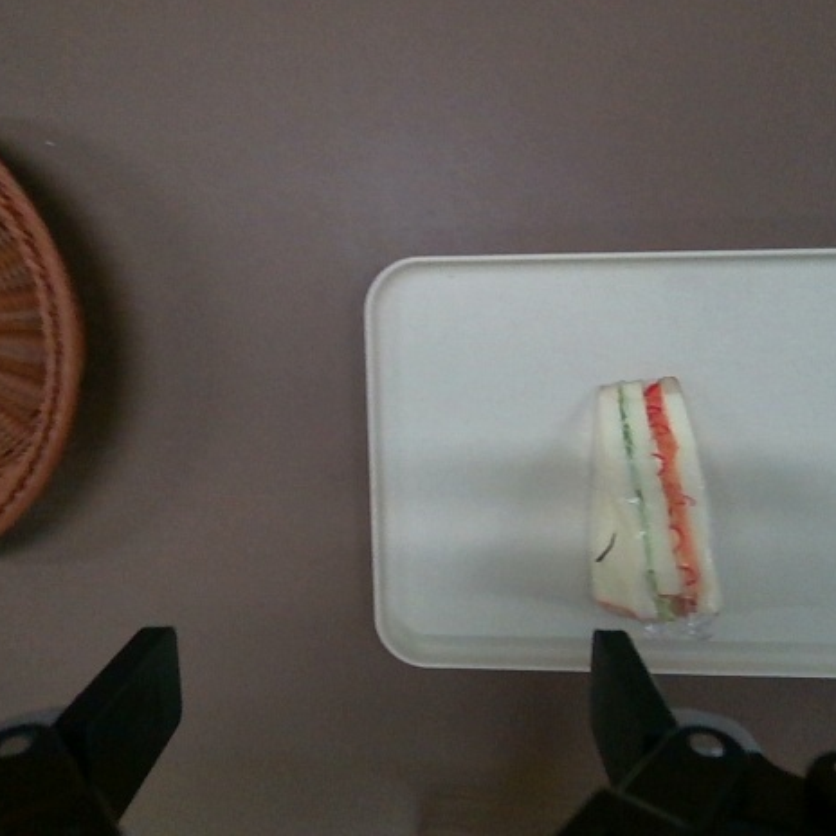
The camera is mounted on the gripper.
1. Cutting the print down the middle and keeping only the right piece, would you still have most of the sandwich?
Yes.
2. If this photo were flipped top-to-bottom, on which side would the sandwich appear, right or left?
Right.
